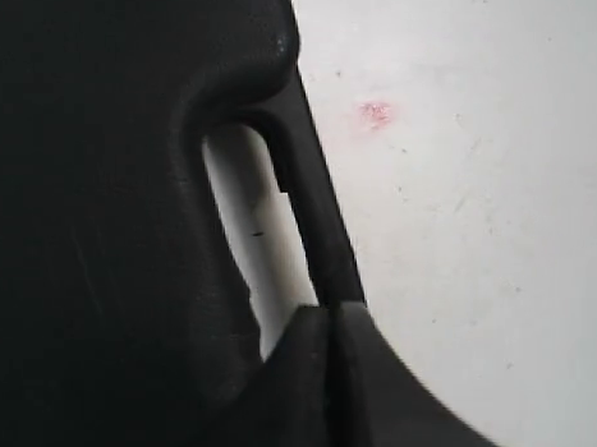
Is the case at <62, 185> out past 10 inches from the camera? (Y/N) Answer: N
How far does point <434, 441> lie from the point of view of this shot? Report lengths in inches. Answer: ~2.8 inches
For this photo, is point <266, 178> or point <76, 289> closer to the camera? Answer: Point <76, 289>
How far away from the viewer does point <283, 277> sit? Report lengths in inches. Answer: ~9.2 inches
